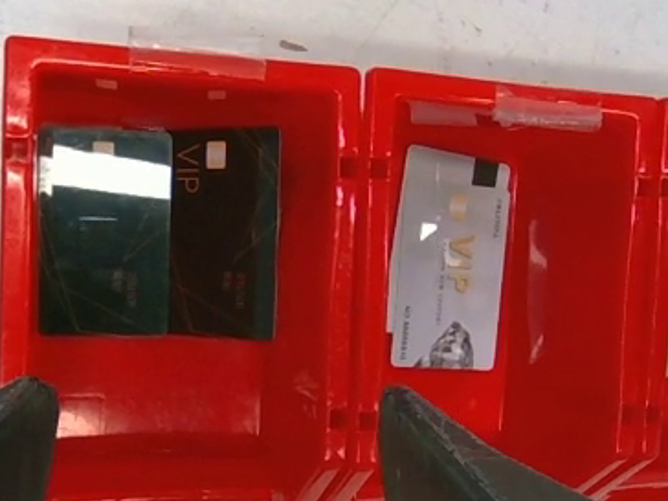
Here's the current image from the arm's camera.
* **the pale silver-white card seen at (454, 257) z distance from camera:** 0.383 meters
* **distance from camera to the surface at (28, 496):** 0.127 meters
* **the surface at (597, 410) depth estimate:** 0.332 meters
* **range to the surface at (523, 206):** 0.393 meters
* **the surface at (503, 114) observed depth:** 0.299 meters
